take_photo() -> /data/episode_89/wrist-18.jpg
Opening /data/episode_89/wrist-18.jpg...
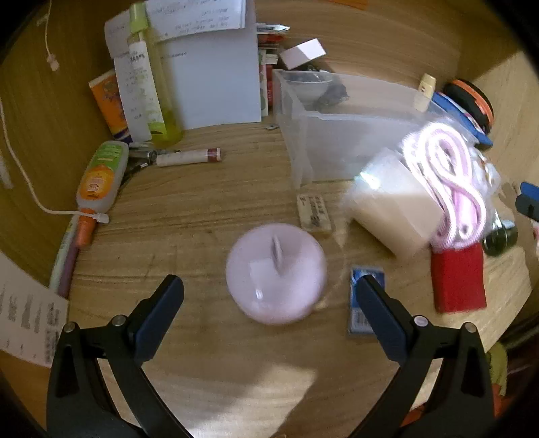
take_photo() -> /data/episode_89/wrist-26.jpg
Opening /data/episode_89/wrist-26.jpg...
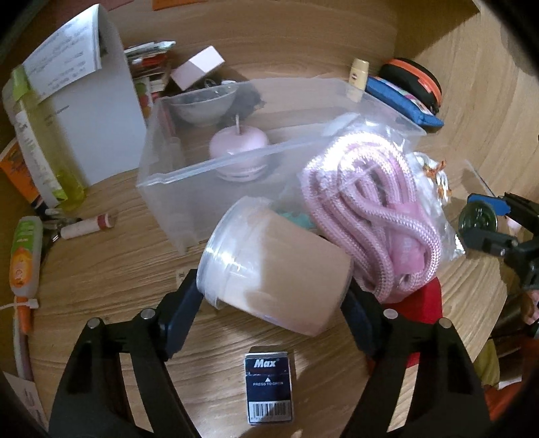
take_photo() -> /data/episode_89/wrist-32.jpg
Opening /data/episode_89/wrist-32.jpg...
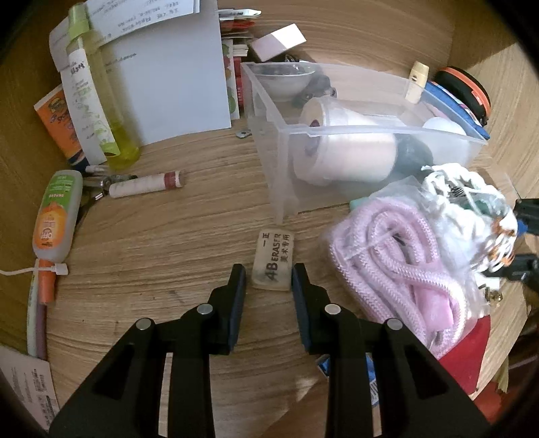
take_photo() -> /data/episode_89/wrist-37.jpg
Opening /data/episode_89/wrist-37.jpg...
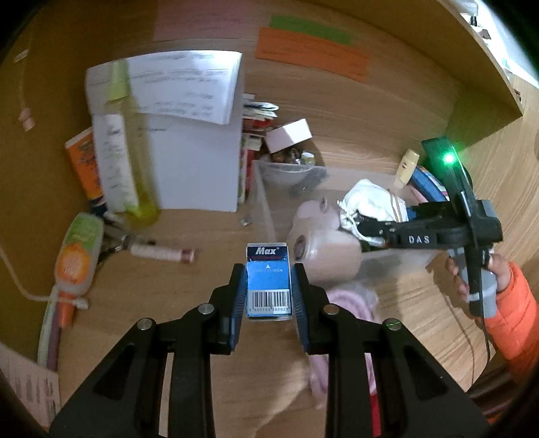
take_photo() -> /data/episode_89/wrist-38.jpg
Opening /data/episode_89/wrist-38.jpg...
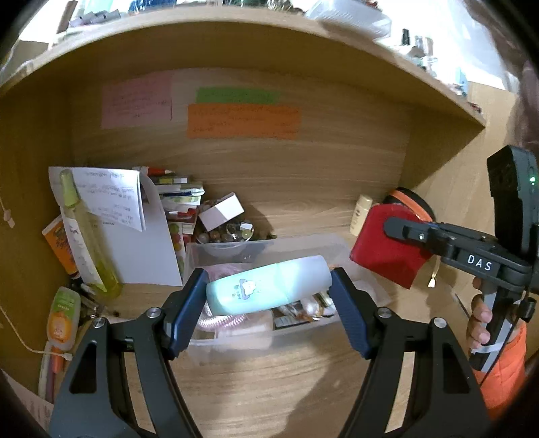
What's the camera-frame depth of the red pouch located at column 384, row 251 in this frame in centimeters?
16 centimetres
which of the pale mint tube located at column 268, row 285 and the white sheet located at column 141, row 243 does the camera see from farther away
the white sheet
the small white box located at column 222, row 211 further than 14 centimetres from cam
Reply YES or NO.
YES
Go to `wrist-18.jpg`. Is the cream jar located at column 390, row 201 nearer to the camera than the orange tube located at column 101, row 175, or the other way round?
the cream jar
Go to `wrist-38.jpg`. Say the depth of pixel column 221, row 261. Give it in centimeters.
32 centimetres
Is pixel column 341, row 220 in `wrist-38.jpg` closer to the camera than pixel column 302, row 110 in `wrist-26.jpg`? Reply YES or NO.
NO
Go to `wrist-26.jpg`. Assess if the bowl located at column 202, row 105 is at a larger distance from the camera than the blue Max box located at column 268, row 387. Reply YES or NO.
YES
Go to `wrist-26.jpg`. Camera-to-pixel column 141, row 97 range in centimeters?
18 centimetres
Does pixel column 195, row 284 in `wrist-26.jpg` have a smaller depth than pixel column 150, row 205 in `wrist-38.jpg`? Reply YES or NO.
YES
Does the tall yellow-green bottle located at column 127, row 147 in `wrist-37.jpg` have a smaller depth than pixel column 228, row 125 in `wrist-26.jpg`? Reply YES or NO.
YES
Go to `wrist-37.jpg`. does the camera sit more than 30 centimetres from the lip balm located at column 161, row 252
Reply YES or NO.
NO
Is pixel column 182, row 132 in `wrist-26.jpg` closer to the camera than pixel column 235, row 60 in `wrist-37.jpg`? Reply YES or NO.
NO
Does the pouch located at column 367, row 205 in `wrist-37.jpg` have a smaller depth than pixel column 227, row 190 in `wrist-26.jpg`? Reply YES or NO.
NO
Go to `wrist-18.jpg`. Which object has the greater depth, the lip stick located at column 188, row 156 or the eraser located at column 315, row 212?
the lip stick
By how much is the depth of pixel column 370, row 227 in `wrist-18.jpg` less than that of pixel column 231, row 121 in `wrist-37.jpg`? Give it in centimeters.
7 centimetres
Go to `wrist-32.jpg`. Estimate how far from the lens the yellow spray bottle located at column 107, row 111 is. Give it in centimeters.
14 centimetres
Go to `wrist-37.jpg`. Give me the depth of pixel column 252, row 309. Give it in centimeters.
11 centimetres
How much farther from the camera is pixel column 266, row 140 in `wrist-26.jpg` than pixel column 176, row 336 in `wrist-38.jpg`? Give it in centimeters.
13 centimetres
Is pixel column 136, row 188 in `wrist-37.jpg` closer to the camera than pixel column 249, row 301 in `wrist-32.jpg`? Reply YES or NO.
NO
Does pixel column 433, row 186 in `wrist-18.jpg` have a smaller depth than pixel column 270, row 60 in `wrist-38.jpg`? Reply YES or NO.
YES
